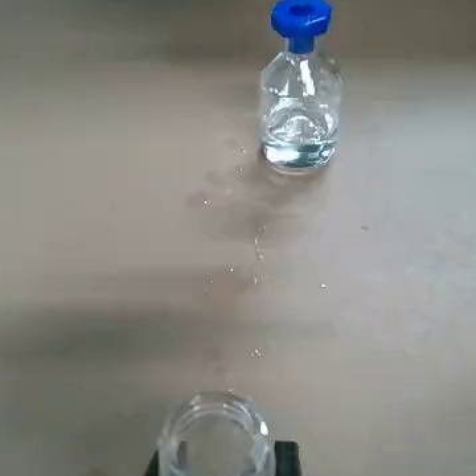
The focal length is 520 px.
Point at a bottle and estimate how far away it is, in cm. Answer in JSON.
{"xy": [298, 94], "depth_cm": 34.1}
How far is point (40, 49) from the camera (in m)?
0.50
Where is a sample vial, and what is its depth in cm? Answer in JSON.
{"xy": [217, 470], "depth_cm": 13.4}
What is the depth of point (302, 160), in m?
0.38
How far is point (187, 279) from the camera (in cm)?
33.6
